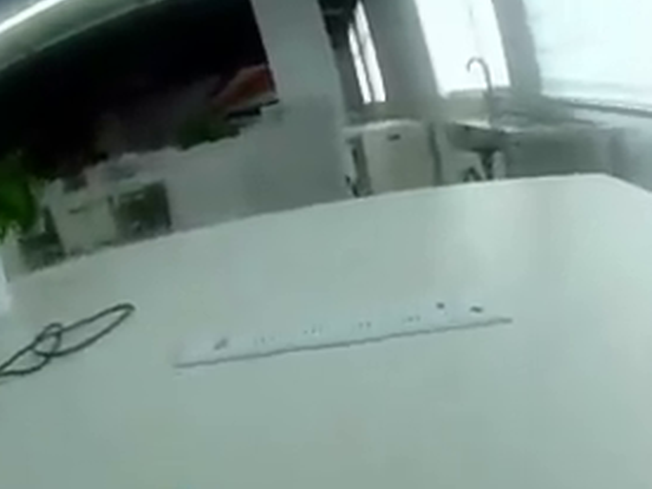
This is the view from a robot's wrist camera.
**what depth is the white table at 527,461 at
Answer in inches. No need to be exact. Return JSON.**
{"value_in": 9}

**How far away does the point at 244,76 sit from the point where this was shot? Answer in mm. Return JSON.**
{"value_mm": 4933}

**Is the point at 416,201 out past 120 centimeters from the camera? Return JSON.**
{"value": false}

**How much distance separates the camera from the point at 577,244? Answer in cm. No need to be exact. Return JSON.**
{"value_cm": 55}

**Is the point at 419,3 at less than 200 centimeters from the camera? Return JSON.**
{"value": false}

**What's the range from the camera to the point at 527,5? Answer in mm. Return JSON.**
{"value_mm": 1764}

